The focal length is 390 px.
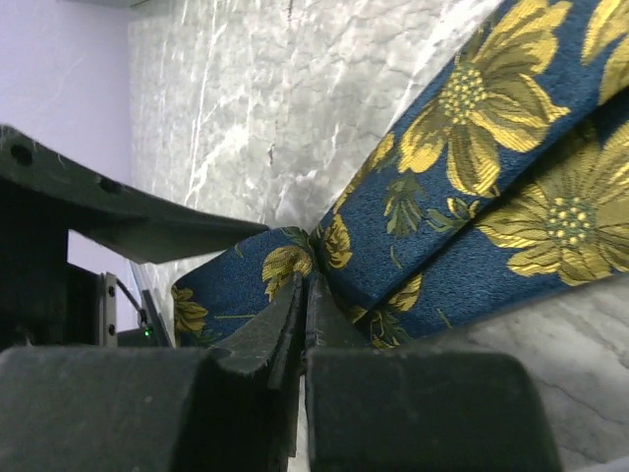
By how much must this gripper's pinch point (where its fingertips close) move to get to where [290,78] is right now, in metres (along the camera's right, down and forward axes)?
(-0.010, -0.092, 0.032)

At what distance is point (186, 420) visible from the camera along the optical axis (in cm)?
3.2

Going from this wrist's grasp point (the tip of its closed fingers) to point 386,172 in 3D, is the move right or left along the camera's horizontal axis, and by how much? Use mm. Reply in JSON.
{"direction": "right", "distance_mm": 24}

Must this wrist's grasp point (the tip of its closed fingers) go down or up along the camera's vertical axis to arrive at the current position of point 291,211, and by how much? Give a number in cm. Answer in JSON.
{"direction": "up", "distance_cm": 2.9}

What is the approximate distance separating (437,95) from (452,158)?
18 mm

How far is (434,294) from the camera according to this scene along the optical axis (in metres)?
0.108

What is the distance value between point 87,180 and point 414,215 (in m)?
0.127

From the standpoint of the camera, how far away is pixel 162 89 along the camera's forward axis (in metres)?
0.405

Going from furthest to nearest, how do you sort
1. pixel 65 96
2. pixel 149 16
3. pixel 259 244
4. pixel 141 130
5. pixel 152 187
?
1. pixel 65 96
2. pixel 141 130
3. pixel 152 187
4. pixel 149 16
5. pixel 259 244

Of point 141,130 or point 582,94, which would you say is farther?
point 141,130

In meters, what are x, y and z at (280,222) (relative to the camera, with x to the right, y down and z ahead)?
(-0.022, -0.006, 0.203)

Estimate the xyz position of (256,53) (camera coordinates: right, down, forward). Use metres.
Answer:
(-0.036, -0.098, 0.210)

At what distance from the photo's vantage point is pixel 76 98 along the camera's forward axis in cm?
59.8

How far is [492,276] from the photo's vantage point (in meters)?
0.094

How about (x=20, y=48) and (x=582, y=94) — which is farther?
(x=20, y=48)

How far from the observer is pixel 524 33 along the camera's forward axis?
80 mm

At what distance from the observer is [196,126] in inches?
12.41

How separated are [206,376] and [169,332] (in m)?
0.512

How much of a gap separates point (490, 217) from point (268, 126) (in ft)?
0.463

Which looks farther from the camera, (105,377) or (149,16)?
(149,16)

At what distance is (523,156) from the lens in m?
0.081

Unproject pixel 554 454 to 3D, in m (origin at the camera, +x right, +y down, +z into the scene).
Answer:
(0.018, 0.017, 0.029)

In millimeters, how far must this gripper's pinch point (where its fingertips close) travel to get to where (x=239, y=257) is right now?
29

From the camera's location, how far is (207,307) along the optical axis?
0.500ft

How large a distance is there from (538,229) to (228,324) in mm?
111

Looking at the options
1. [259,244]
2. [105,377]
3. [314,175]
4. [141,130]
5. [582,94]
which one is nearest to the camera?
[105,377]

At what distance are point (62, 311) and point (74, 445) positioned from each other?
0.493 feet
